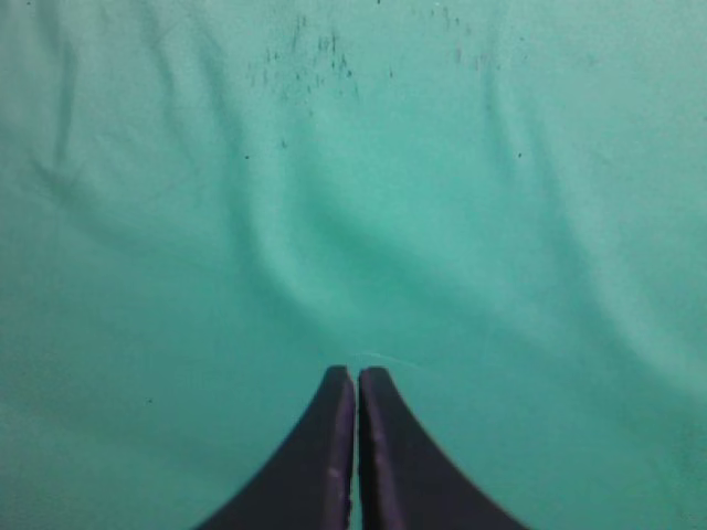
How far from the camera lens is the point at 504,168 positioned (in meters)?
0.266

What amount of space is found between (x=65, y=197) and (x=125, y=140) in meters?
0.043

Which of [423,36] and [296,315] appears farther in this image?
[423,36]

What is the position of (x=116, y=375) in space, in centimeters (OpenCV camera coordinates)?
(-11.6, 6.4, 26.5)

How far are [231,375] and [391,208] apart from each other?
11.2cm

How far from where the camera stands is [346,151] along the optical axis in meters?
0.277

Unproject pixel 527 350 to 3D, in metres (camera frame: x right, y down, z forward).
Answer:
(0.078, 0.048, 0.248)

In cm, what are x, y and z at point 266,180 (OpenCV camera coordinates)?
(-4.6, -3.3, 27.8)

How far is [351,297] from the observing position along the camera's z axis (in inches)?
10.28

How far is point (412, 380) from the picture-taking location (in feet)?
0.822

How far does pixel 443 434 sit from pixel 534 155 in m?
0.139

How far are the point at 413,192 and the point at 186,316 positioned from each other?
128 mm

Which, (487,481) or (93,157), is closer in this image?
(487,481)

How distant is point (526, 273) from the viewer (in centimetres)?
25.4

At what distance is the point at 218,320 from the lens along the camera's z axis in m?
0.265

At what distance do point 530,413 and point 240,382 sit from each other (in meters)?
0.134

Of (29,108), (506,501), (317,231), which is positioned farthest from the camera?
(29,108)

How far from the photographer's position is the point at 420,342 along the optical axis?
253 mm

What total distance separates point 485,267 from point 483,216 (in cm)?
2.5

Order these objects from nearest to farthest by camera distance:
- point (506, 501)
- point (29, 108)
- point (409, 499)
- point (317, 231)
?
point (409, 499) < point (506, 501) < point (317, 231) < point (29, 108)

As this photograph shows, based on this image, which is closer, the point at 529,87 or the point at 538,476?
the point at 538,476

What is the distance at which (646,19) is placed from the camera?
0.274m

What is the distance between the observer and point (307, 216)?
27.2cm
